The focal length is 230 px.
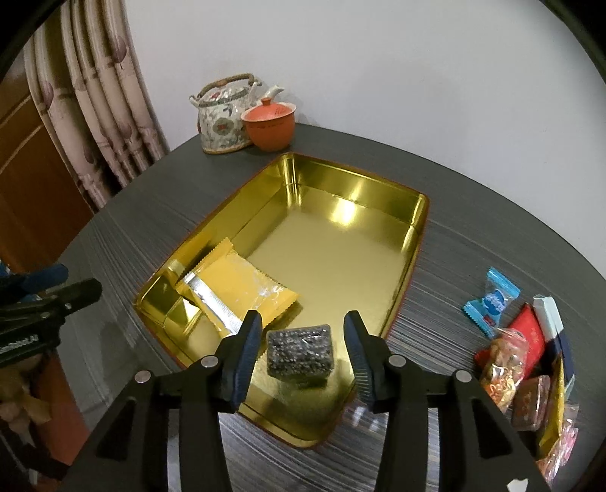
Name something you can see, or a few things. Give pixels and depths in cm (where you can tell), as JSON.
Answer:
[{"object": "yellow packet", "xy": [242, 284], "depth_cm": 19.0}, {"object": "gold tin", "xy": [413, 242]}, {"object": "dark wrapped snack block", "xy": [300, 354], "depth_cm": 11.6}]

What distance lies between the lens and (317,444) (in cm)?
9.5

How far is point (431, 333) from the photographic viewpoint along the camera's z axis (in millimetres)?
170

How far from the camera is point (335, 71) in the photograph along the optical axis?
0.996ft

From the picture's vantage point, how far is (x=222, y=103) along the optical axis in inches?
12.37

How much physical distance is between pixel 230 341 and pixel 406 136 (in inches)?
15.42

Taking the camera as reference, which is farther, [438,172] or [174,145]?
[174,145]

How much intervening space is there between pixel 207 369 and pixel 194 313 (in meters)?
0.144

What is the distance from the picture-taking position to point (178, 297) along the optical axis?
201mm

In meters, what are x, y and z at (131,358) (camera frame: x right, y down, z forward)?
(-0.167, 0.101, 0.170)

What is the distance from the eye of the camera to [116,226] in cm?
29.2

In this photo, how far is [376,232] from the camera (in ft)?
0.778

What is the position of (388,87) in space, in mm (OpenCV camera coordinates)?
(138, -267, 278)

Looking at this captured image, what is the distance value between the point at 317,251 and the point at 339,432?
165mm

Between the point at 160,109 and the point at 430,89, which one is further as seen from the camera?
the point at 160,109

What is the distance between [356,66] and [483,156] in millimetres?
249

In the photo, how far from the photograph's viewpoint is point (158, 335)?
0.475 ft

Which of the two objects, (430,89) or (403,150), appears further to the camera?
(403,150)
